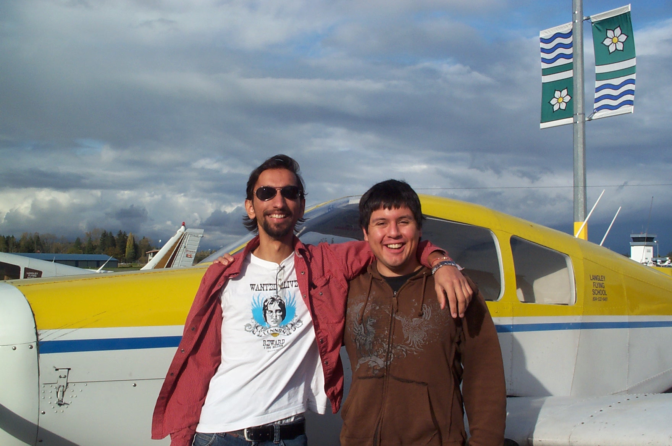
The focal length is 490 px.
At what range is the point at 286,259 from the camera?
7.24 feet

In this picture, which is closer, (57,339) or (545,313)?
(57,339)

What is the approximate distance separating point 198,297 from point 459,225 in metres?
2.03

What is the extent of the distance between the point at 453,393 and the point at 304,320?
26.4 inches

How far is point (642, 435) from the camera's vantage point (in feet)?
8.36

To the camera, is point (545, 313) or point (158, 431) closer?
point (158, 431)

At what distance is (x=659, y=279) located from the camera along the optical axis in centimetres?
443

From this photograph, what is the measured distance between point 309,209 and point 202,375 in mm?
1633

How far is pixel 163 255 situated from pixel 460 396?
18435 mm

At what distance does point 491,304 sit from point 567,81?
7.23 meters

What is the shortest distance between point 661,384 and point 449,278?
3667mm

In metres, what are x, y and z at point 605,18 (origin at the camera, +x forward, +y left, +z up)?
(8.69, -4.82, 3.66)

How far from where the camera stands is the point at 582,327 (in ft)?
12.0

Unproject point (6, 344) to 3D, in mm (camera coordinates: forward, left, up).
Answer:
(2293, 1556, -574)

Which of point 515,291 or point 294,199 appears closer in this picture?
point 294,199

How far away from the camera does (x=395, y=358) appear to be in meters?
1.89

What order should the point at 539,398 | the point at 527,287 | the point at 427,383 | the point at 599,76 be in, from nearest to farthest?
the point at 427,383 → the point at 539,398 → the point at 527,287 → the point at 599,76

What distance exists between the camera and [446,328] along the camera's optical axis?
1881 mm

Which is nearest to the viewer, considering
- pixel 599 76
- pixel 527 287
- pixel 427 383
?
pixel 427 383

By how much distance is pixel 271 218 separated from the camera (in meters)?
2.18

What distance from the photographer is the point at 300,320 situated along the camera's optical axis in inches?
82.3

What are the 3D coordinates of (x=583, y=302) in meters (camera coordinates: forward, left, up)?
(3.69, -1.88, -0.61)

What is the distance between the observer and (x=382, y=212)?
2061 mm
